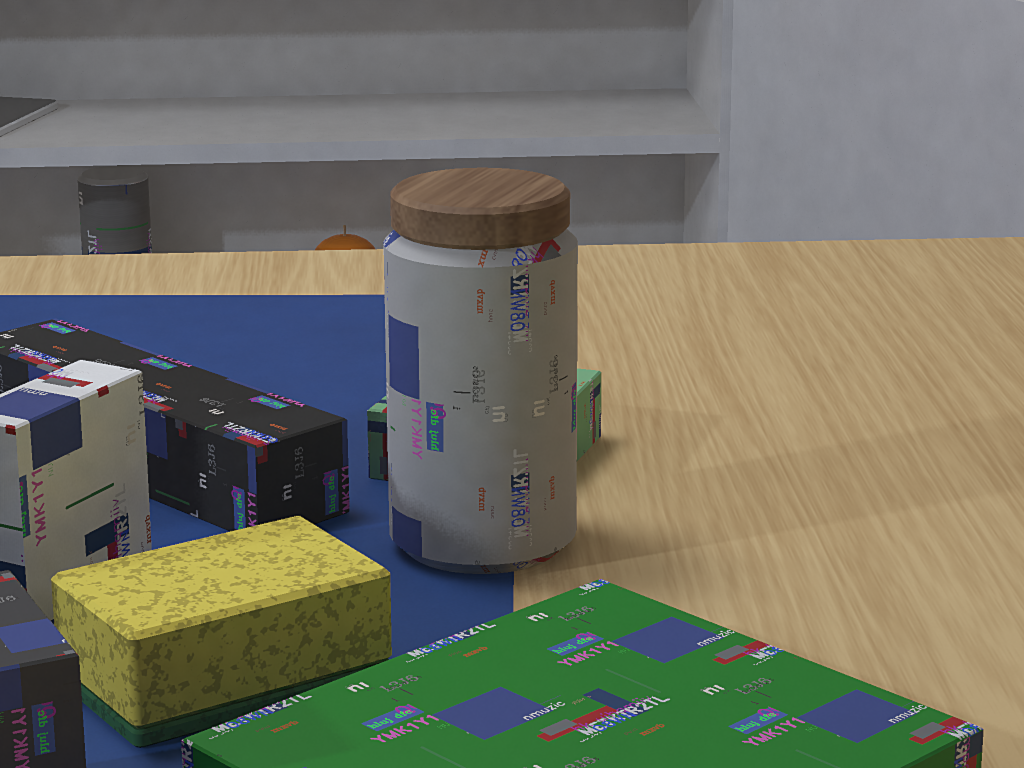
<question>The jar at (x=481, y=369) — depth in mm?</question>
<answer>858 millimeters</answer>
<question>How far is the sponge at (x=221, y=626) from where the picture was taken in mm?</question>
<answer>761 millimeters</answer>
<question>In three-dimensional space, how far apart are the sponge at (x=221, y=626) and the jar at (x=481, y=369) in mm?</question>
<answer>148 millimeters</answer>
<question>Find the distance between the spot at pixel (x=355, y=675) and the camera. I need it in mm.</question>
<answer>747 millimeters</answer>
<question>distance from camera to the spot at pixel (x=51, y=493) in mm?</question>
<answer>814 millimeters</answer>
